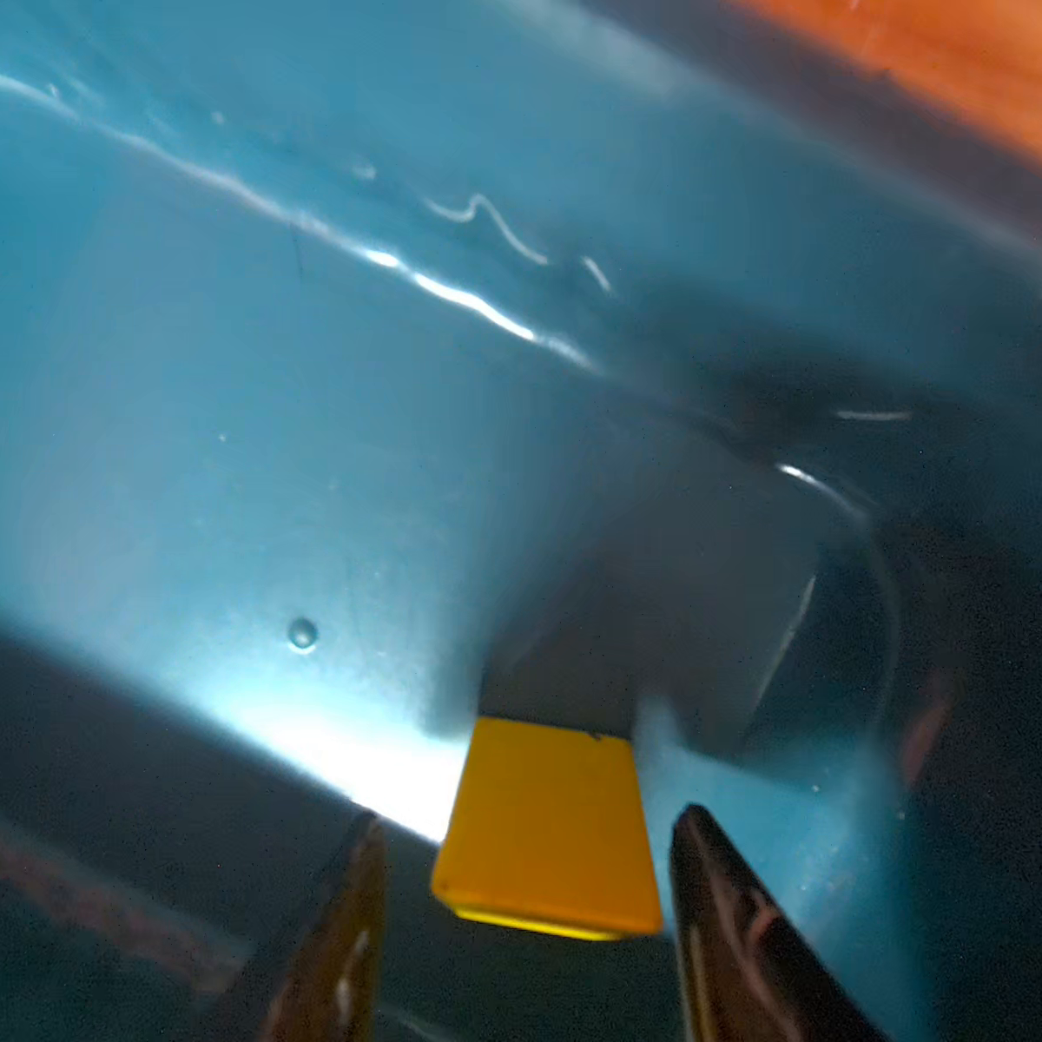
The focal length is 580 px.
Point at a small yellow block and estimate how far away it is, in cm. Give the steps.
Location: (542, 862)
Edge pixels: (541, 931), (577, 730)
Apparent size = sqrt((577 - 541)^2 + (931 - 730)^2) = 204 px
Physical size: about 3.3 cm
Depth = focal length * physical size / apparent size = 580 * 3.3 / 204 = 9.4 cm
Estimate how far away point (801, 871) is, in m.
0.111
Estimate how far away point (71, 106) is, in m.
0.102
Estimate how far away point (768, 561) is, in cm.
10.4
